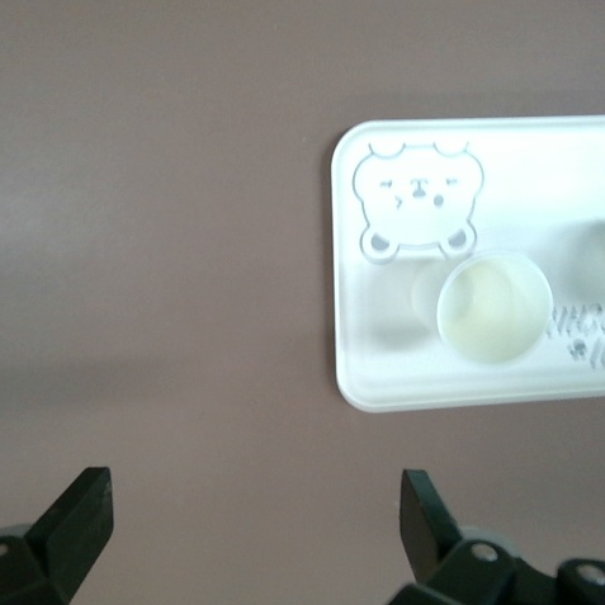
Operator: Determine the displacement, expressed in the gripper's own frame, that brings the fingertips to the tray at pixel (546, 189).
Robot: 215 millimeters right, 137 millimeters up and 236 millimeters forward
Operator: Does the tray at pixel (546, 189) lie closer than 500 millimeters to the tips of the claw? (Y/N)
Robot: Y
